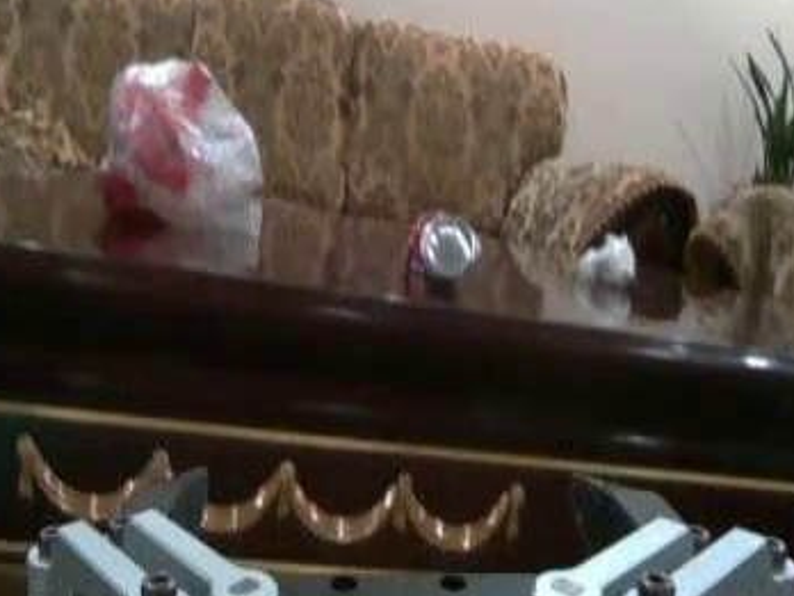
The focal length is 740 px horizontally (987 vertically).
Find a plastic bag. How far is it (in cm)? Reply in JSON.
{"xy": [181, 165], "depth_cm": 81.3}
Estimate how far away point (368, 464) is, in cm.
68.4
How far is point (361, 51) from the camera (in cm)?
251.4
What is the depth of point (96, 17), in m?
2.332
